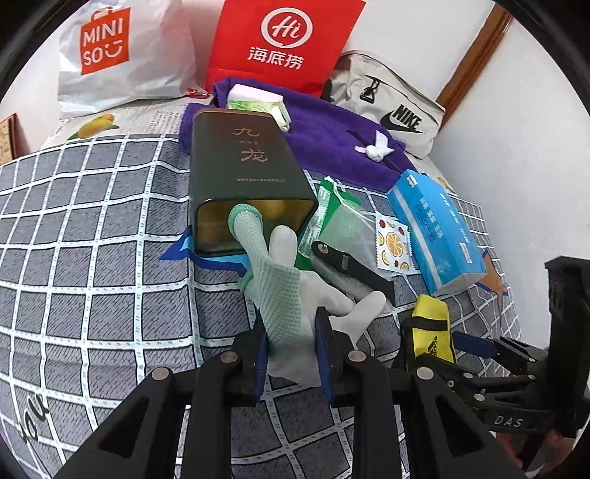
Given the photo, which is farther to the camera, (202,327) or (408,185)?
(408,185)

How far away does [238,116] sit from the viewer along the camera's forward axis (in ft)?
0.545

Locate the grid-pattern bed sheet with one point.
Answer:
(92,221)

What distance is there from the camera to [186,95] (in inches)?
11.12

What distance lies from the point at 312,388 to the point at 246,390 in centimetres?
8.9

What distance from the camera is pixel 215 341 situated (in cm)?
12.9

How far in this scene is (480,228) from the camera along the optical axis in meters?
0.419

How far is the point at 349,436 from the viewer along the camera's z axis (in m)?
0.120

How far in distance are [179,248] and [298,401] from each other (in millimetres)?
135

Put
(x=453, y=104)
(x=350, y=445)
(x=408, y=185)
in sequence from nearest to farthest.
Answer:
1. (x=350, y=445)
2. (x=408, y=185)
3. (x=453, y=104)

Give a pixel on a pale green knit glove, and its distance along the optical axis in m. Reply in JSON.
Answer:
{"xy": [273, 295], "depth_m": 0.091}

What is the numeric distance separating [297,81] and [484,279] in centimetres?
49.8

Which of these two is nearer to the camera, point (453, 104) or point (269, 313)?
point (269, 313)

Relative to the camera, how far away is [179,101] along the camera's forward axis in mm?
267

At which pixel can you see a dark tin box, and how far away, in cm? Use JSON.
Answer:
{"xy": [243, 147], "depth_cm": 14.3}

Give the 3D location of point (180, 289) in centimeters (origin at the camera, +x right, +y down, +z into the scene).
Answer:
(-7.3, 2.2, 13.6)

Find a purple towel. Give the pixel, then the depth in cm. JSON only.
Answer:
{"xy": [325, 129], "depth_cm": 34.2}

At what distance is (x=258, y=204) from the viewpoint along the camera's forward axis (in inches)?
5.05

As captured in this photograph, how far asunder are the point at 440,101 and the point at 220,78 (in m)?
0.710

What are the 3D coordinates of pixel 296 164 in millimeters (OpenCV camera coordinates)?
(4, -67, 154)

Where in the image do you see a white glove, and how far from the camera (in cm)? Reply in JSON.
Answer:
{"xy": [332, 295], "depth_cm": 12.9}

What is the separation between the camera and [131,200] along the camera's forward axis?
15.1cm
